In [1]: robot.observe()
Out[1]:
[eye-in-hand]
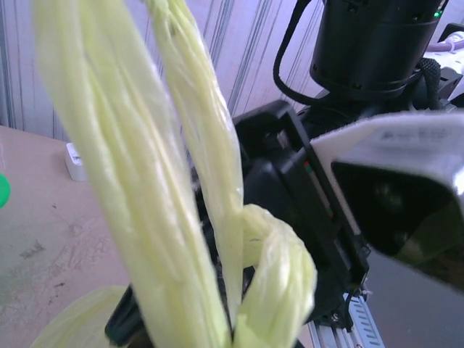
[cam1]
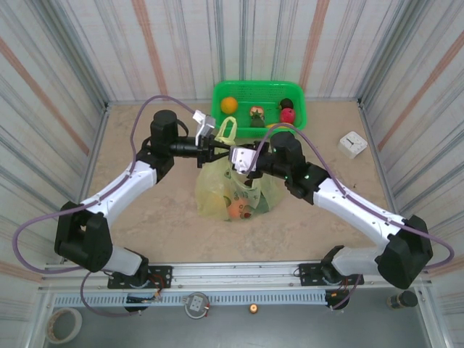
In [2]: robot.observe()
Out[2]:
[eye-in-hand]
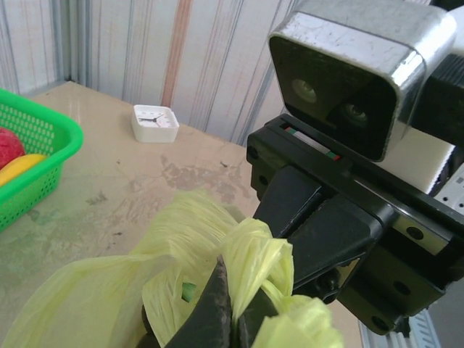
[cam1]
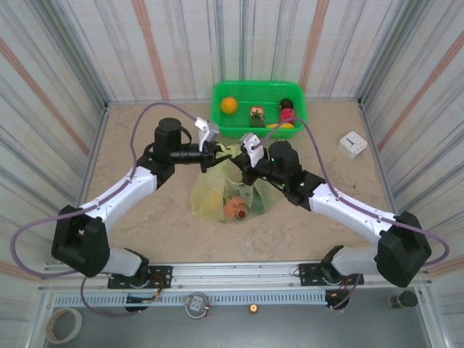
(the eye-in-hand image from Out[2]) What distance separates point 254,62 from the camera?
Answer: 644 millimeters.
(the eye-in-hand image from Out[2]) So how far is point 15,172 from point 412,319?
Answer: 619 millimeters.
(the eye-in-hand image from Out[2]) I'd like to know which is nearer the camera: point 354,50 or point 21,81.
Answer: Point 354,50.
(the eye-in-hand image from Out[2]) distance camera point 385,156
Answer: 89 millimeters.
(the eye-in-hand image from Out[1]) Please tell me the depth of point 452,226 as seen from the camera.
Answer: 67 millimeters.
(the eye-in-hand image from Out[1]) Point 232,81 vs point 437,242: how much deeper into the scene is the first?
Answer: 588 millimeters.
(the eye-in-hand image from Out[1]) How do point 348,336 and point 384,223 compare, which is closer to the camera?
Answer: Point 384,223.
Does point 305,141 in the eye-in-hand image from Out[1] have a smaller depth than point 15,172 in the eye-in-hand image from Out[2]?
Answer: Yes.
